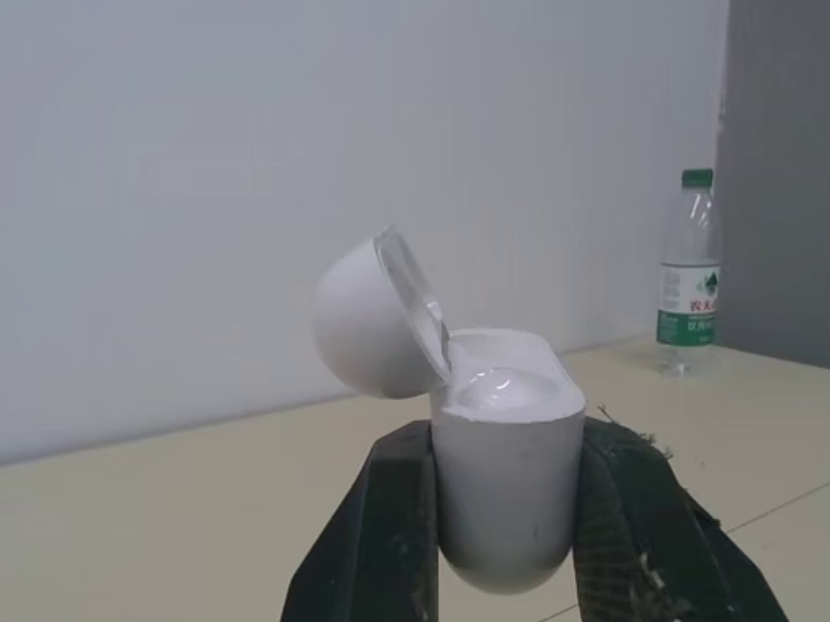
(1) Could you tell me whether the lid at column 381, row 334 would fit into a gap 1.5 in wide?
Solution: yes
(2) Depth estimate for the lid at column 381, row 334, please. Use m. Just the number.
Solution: 0.078
